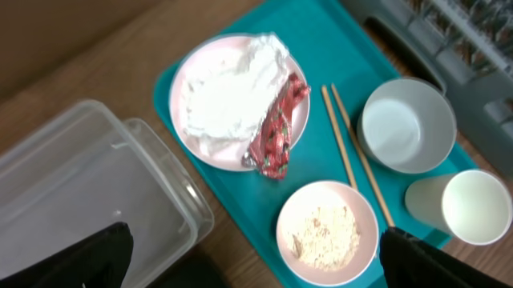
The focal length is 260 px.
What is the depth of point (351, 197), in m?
0.319
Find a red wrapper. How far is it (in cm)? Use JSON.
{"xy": [269, 146], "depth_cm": 31.7}
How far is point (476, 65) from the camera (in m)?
0.300
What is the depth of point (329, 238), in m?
0.330
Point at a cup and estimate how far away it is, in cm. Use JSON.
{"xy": [460, 201], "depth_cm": 27.5}
